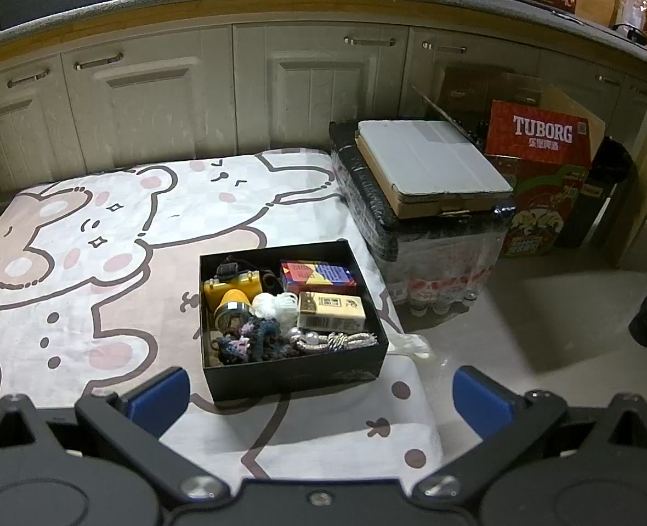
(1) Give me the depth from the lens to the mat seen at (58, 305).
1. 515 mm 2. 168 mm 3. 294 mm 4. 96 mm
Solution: 1
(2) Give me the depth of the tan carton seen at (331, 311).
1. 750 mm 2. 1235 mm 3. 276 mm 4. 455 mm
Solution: 4
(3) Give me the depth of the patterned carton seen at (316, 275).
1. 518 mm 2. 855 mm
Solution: 1
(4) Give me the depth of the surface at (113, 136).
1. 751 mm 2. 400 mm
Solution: 1
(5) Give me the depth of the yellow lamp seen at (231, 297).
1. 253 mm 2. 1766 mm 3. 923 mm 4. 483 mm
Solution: 4
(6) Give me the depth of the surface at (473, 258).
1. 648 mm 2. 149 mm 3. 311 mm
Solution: 1
